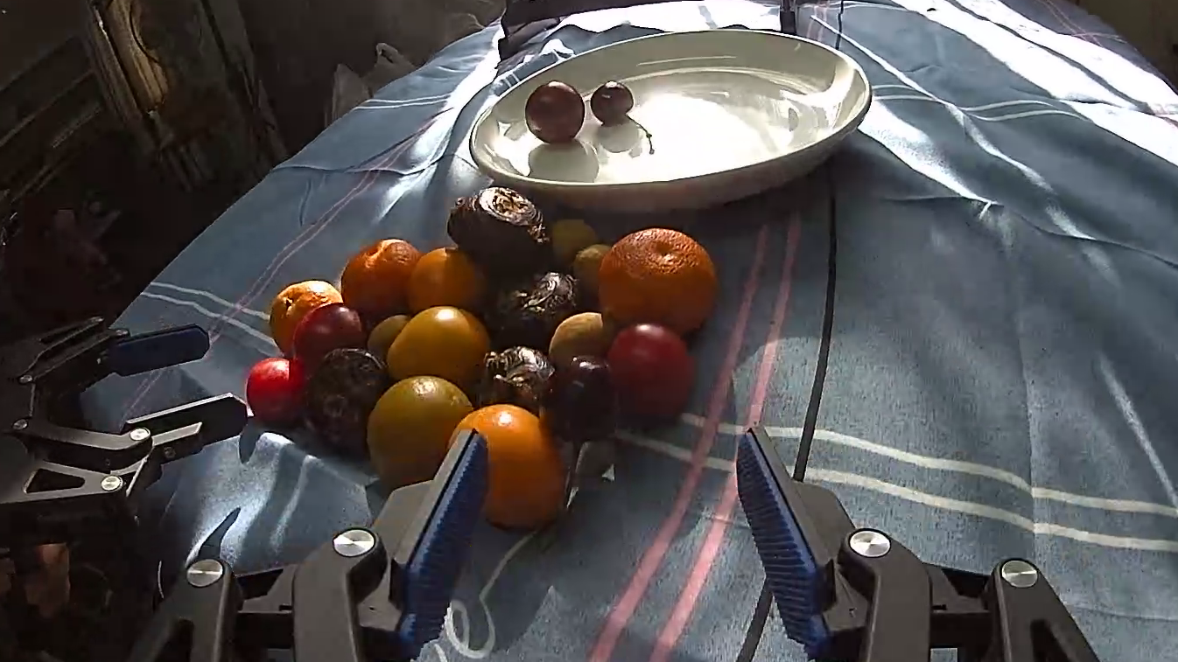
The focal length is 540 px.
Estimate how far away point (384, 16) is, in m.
1.475
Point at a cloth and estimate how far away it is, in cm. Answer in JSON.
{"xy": [1050, 364], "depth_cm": 15.2}
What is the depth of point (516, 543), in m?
0.148
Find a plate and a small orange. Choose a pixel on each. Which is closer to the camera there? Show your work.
Plate: pixel (700, 189), depth ≈ 23.4 cm
Small orange: pixel (516, 464), depth ≈ 14.5 cm
Compare the depths: 14.5 < 23.4
Answer: small orange
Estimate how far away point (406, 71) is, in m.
1.291
